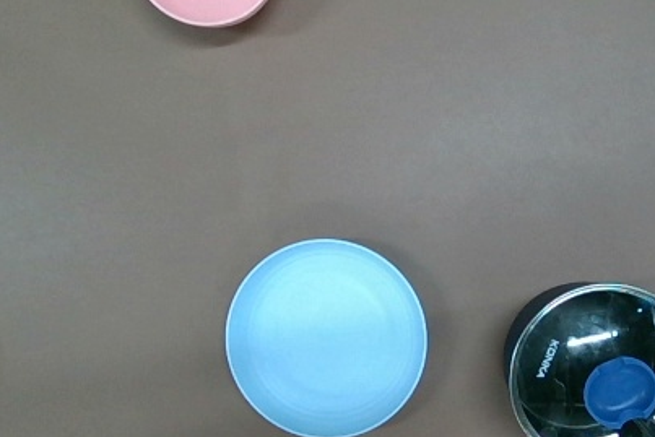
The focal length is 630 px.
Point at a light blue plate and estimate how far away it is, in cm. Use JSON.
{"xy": [324, 325], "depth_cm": 63.7}
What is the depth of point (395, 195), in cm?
62.7
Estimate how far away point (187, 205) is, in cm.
62.5
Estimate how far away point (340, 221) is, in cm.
63.0
